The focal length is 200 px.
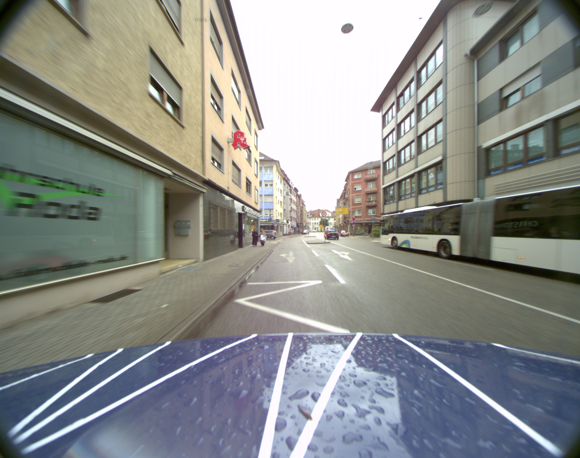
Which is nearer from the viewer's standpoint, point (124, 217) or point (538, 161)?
point (124, 217)

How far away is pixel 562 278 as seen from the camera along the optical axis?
274 inches

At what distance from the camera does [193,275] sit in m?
7.23

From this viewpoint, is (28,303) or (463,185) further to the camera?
(463,185)

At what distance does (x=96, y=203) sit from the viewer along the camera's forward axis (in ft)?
14.0

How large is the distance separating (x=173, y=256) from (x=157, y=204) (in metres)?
3.62

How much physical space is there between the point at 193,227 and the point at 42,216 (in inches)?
219

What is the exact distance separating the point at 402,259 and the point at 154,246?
1095cm

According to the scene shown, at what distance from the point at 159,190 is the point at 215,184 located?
454 centimetres

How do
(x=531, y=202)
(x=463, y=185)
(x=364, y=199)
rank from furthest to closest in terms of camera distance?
1. (x=364, y=199)
2. (x=463, y=185)
3. (x=531, y=202)

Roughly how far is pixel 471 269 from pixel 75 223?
12131mm

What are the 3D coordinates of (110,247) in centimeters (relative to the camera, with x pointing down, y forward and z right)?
(37, 460, -408)

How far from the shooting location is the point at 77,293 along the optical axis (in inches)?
154

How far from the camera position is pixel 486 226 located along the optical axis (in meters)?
8.24

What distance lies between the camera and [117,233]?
4758 millimetres

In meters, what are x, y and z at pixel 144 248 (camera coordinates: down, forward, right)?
(0.50, 5.76, -4.15)

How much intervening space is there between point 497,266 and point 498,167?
787 centimetres

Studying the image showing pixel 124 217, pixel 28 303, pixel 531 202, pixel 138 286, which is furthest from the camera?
pixel 531 202

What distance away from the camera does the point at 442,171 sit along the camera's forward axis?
1864 cm

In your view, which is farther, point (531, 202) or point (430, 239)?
point (430, 239)

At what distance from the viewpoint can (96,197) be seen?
13.9 ft

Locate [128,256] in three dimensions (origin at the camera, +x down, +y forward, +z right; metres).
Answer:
(0.63, 5.04, -4.02)

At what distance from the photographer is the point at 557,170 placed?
982 cm
